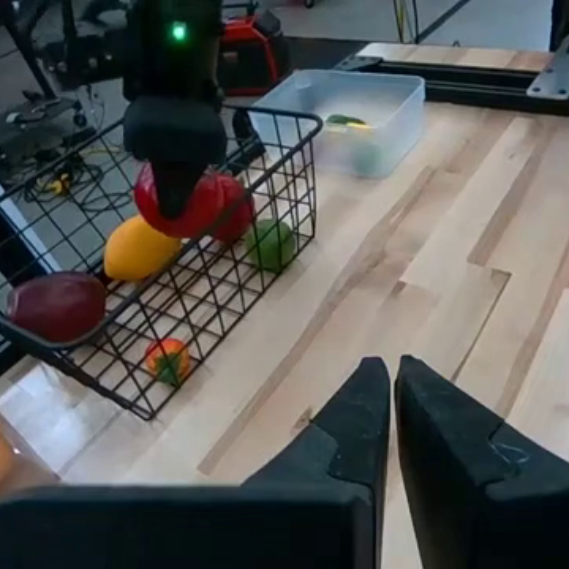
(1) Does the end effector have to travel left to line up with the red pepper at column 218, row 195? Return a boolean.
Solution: True
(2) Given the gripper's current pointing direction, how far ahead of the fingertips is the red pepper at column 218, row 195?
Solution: 14.9 inches
